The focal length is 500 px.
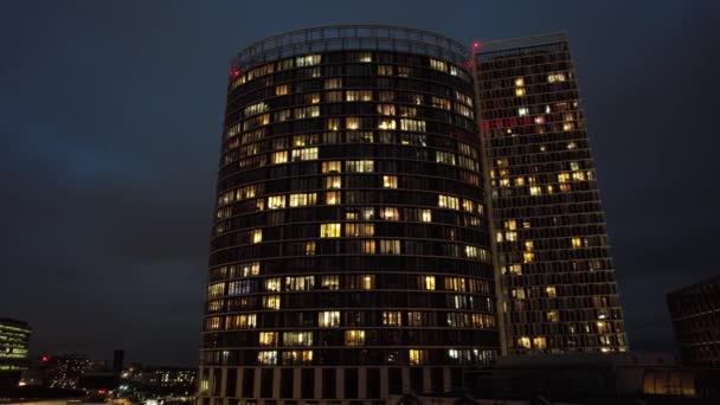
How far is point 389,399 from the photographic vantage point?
79000mm

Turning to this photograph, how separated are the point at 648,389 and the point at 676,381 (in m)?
3.82

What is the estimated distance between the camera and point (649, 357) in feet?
246

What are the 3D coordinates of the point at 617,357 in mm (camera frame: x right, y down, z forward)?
(38335, 23001, 74312)

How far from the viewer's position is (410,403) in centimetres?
6009

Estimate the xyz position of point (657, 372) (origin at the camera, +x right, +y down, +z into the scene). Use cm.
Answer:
(3812, 2175, 6391)

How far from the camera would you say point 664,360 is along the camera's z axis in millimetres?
76125

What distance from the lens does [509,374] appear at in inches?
2891

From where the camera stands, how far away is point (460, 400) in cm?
4962

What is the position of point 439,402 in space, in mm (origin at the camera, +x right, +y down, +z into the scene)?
(9746, 24328, 60875)

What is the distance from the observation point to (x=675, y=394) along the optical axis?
5953cm

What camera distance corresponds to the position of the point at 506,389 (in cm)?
6988

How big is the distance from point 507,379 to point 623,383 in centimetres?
1534

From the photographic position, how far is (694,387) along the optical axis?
195ft
